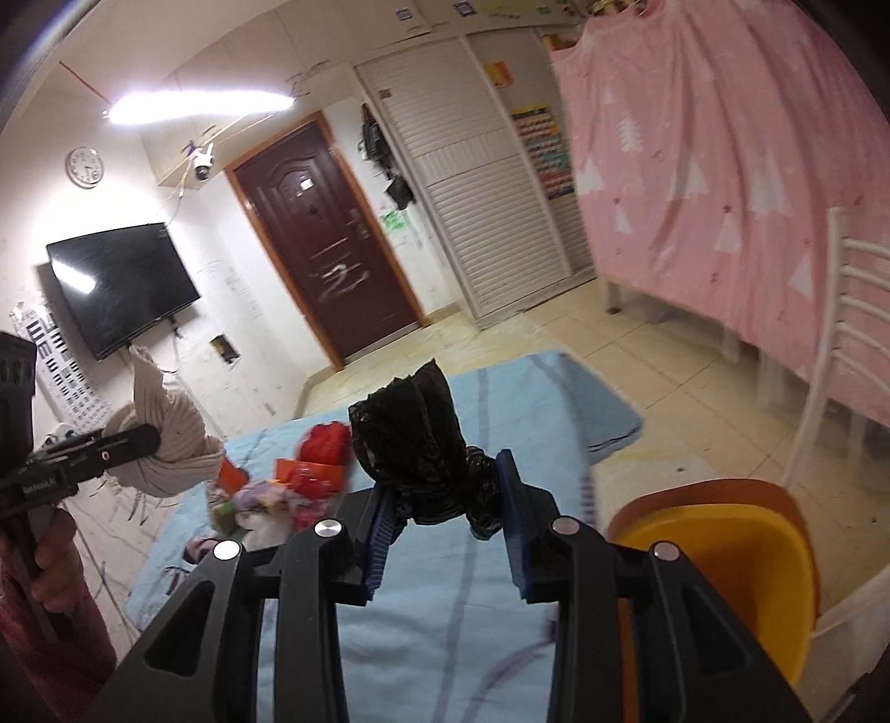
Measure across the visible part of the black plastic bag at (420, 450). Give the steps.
Actual size ≈ 4.6 cm
Endpoints: (388, 385), (454, 517)
Apparent size = sqrt((454 - 388)^2 + (517 - 385)^2) = 148 px
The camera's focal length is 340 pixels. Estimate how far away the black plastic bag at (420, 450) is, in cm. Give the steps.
Depth = focal length * actual size / apparent size = 340 * 4.6 / 148 = 10.6 cm
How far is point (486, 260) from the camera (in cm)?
212.7
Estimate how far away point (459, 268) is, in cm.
211.2
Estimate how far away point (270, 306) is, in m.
2.518
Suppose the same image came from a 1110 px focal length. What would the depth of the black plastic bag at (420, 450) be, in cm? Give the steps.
Depth = focal length * actual size / apparent size = 1110 * 4.6 / 148 = 34.5 cm
